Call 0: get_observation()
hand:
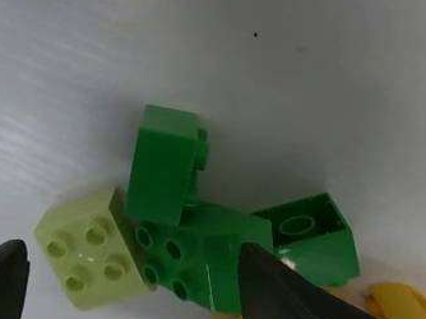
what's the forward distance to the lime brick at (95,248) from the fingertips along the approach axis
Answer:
I'd say 2.1 cm.
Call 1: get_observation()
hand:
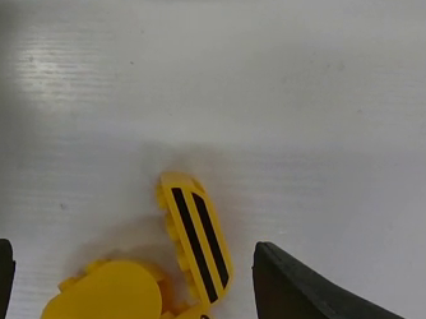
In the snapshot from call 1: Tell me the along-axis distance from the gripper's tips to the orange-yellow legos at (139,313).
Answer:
Roughly 2.3 cm ahead of the tips.
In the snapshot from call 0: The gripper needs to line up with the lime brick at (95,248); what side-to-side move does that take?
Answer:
Probably 1.5 cm to the left.
